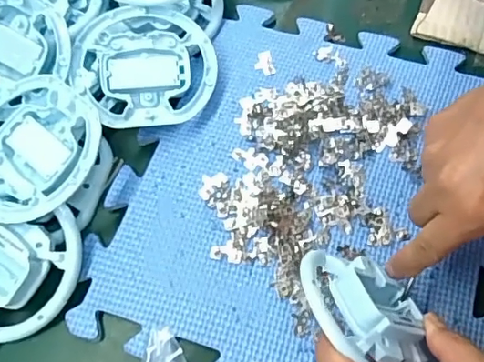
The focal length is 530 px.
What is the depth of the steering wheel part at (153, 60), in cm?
41.3
